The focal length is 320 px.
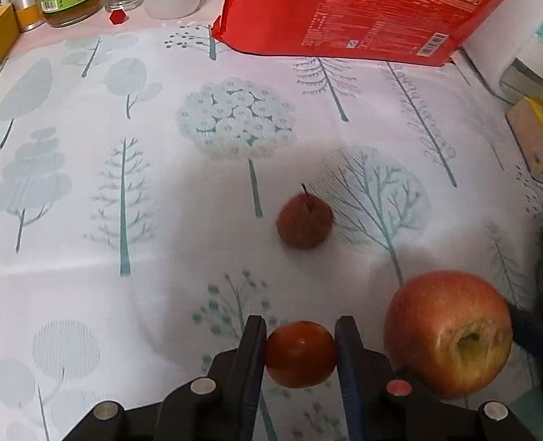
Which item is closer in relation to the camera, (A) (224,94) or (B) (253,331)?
(B) (253,331)

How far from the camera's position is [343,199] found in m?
0.21

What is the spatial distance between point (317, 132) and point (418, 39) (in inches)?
6.80

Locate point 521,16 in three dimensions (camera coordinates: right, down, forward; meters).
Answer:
(0.286, -0.253, 0.237)

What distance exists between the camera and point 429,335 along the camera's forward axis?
0.373ft

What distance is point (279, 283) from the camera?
0.18 m

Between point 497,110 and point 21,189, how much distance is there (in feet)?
1.64

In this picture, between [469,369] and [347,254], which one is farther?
[347,254]

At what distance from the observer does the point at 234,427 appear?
65 mm

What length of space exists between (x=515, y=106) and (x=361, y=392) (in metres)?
0.41

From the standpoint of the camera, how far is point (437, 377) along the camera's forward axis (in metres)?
0.11

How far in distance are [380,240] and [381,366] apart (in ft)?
0.42

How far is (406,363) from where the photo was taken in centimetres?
12.1

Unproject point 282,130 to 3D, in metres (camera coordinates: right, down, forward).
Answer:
(0.007, -0.066, 0.230)

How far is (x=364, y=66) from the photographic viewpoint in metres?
0.29

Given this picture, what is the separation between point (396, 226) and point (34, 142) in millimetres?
273

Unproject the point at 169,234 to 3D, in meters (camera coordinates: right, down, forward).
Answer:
(-0.059, 0.008, 0.180)

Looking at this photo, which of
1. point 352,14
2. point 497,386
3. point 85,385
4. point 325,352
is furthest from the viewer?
point 352,14

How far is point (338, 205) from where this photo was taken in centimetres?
20.9

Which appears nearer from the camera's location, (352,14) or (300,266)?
(300,266)

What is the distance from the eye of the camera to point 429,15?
23.8 centimetres

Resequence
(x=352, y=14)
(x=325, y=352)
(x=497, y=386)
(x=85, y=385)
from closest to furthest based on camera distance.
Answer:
(x=325, y=352), (x=85, y=385), (x=497, y=386), (x=352, y=14)

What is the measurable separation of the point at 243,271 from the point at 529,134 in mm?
358
